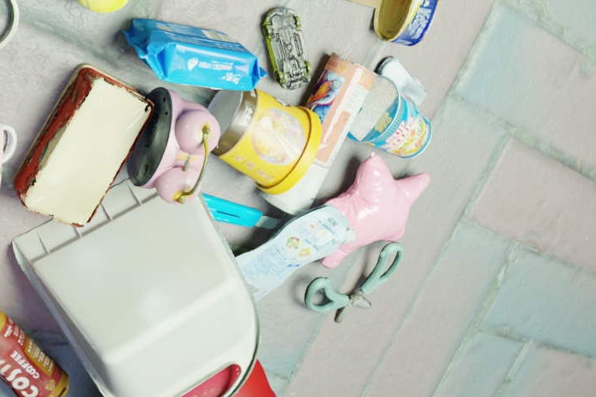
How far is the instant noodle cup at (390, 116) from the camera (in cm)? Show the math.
Edge pixels: (361, 106), (430, 140)
True size: about 10.7 cm
Size in pixels = sqrt((430 - 361)^2 + (140 - 106)^2) = 77 px
Focal length: about 780 px
Distance = focal length * true size / size in pixels = 780 * 10.7 / 77 = 108.4 cm
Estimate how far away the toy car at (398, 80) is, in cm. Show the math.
Edge pixels: (380, 60), (424, 99)
True size: about 8.3 cm
Size in pixels = sqrt((424 - 380)^2 + (99 - 60)^2) = 59 px
Distance = focal length * true size / size in pixels = 780 * 8.3 / 59 = 109.7 cm
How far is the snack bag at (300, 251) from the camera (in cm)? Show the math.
Edge pixels: (245, 280), (344, 216)
True size: about 15.8 cm
Size in pixels = sqrt((344 - 245)^2 + (280 - 216)^2) = 118 px
Distance = focal length * true size / size in pixels = 780 * 15.8 / 118 = 104.4 cm
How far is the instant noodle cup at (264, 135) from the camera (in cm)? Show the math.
Edge pixels: (213, 150), (318, 150)
True size: about 12.9 cm
Size in pixels = 318 - 213 = 105 px
Distance = focal length * true size / size in pixels = 780 * 12.9 / 105 = 95.8 cm
